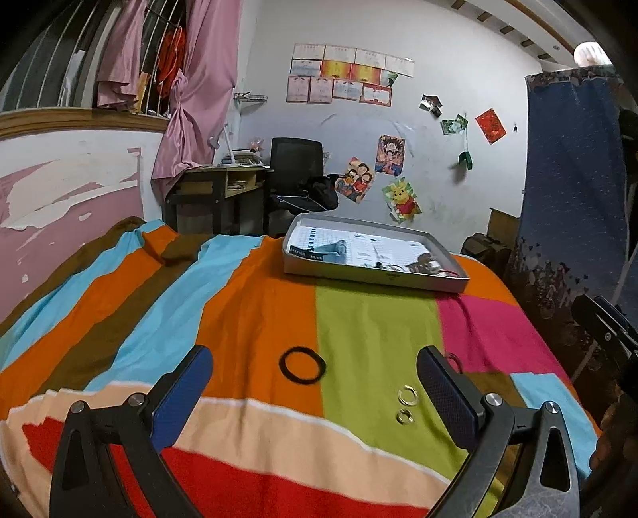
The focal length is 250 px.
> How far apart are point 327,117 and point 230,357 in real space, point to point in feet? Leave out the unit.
7.3
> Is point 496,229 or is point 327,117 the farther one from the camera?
point 327,117
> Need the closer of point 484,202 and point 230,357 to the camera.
point 230,357
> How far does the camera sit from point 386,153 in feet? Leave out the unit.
6.5
